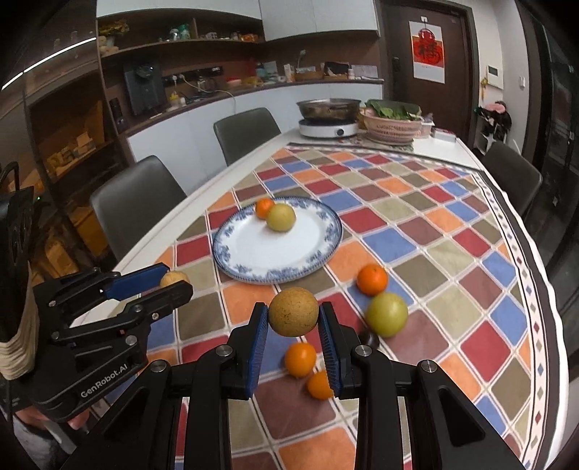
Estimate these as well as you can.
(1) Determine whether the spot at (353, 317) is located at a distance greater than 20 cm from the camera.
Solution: Yes
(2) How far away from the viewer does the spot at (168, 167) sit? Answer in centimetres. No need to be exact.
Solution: I'd say 93 cm.
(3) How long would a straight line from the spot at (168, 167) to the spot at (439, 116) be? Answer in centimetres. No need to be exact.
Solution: 240 cm or so.
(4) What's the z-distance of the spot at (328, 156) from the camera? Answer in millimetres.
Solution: 636 mm, roughly.
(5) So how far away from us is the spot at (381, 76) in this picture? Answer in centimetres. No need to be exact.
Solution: Close to 146 cm.
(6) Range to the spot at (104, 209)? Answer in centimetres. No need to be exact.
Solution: I'd say 61 cm.
